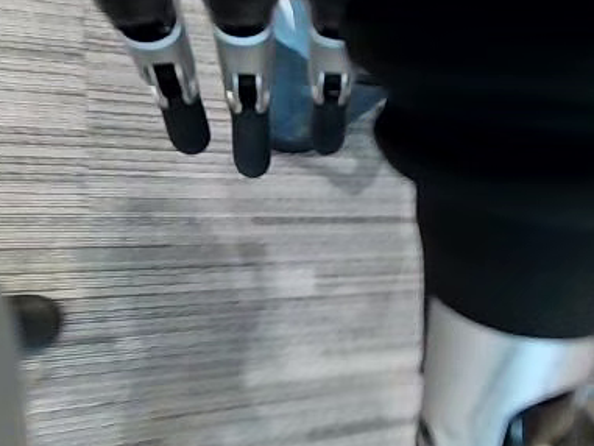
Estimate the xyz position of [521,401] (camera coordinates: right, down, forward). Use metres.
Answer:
(0.030, 0.024, 0.061)

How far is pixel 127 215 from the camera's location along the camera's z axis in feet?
1.801

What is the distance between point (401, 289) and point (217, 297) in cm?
25.5

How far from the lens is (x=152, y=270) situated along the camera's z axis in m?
0.546

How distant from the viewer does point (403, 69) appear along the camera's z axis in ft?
0.173

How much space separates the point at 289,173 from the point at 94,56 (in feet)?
0.881

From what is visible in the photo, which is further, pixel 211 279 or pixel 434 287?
pixel 211 279

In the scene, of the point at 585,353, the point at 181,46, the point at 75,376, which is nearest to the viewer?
the point at 585,353

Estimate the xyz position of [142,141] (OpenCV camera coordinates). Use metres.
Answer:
(-0.182, -0.097, 0.570)

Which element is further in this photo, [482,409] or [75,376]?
[75,376]

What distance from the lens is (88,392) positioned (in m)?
0.505

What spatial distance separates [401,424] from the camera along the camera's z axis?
24.10 inches

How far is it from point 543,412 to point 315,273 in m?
0.548

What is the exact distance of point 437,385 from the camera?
0.063m

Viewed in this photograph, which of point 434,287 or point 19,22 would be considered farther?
point 19,22

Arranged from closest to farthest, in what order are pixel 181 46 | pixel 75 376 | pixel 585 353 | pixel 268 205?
pixel 585 353 → pixel 181 46 → pixel 75 376 → pixel 268 205

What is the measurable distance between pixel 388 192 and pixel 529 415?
2.018 ft

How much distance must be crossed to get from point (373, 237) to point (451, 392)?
1.938ft

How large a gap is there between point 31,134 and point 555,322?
1.933ft

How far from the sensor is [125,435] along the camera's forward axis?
20.06 inches

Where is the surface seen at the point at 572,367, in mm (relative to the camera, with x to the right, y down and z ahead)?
(36, 19, 59)

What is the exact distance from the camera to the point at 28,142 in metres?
0.531

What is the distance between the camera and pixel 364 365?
2.001 feet
